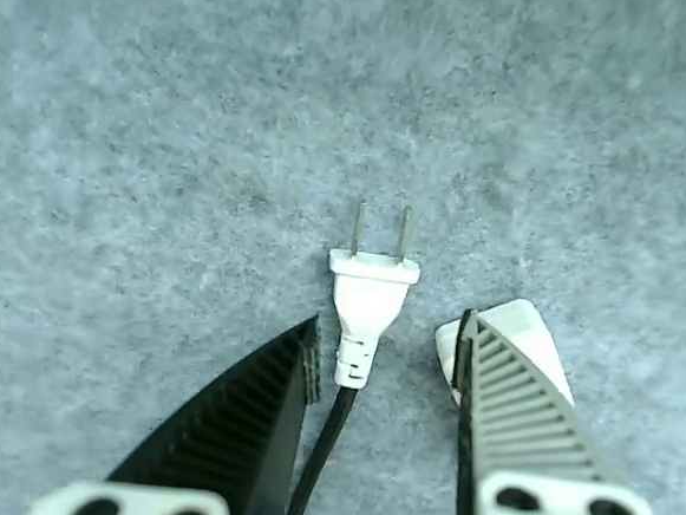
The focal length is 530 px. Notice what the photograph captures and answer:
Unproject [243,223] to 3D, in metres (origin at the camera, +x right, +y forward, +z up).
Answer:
(-0.027, 0.145, 0.009)

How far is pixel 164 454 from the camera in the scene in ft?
0.278

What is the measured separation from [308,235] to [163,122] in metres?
0.047

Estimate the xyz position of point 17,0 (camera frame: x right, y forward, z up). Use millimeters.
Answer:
(-76, 126, 60)

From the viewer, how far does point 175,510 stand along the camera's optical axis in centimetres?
7.2

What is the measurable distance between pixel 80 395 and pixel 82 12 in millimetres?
106

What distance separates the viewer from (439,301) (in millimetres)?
155

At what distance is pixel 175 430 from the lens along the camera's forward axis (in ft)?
0.295

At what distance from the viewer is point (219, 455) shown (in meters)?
0.087

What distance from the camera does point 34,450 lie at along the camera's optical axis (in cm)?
16.7

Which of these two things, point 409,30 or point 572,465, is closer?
point 572,465

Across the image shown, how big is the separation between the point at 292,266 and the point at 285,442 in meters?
0.057

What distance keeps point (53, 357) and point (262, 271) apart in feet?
0.219

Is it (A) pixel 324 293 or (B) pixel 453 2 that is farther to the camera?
(A) pixel 324 293

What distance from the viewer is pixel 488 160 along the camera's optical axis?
0.466ft

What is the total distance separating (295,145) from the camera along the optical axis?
139mm

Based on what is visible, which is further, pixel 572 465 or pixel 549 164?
pixel 549 164

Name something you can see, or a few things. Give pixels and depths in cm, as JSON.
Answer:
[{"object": "plug", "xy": [372, 291], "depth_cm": 14.2}]
